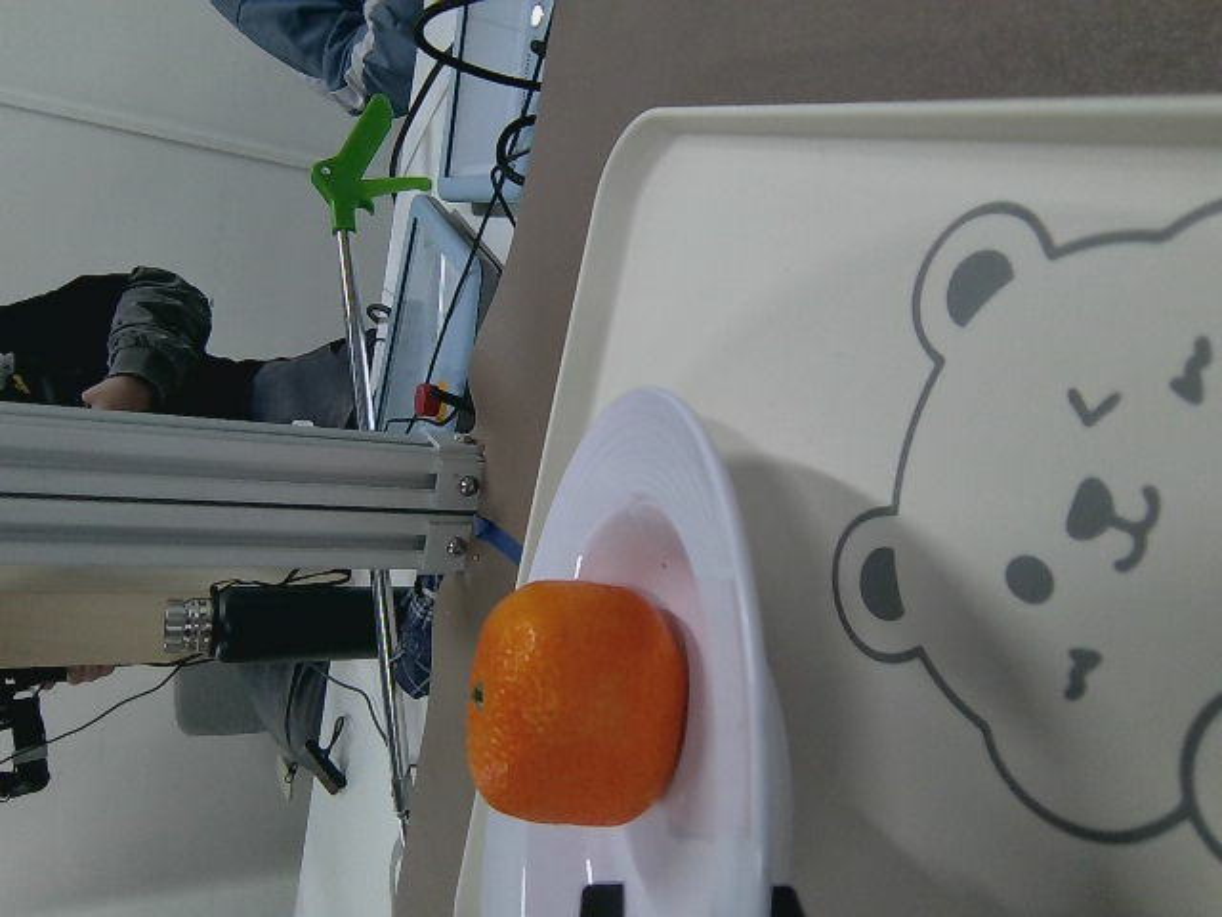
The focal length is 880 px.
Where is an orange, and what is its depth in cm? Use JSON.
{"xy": [579, 673], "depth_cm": 21.3}
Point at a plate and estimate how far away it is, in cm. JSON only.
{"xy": [642, 516], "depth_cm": 24.7}
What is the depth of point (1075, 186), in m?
0.164
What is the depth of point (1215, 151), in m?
0.144
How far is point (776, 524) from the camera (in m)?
0.232
